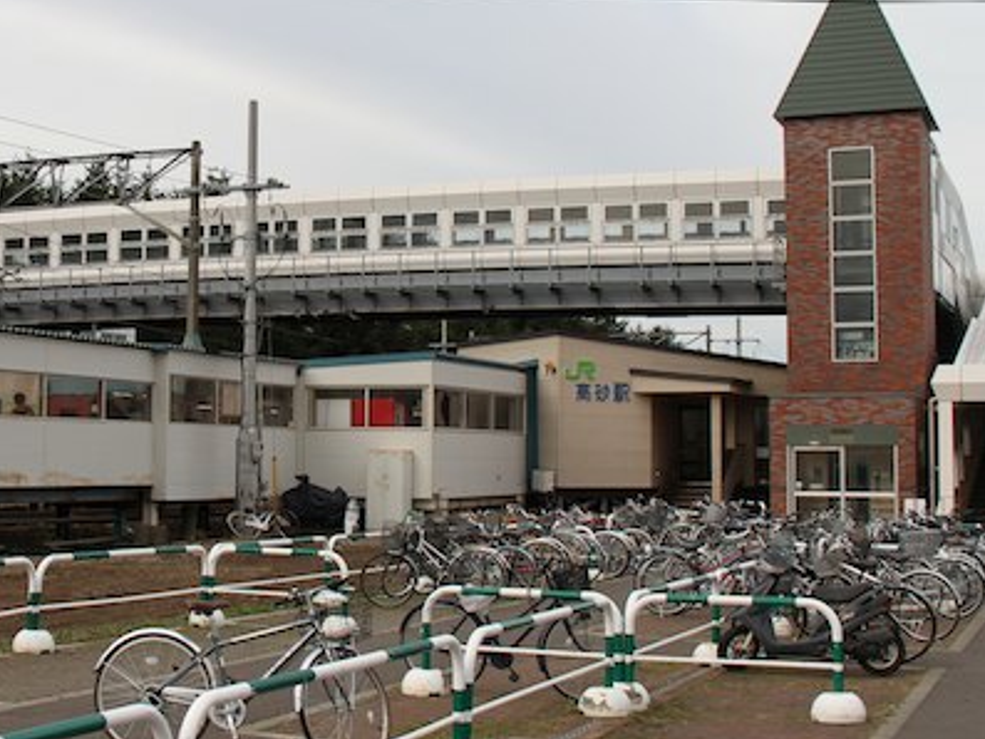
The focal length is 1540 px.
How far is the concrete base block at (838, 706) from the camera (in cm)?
1009.4
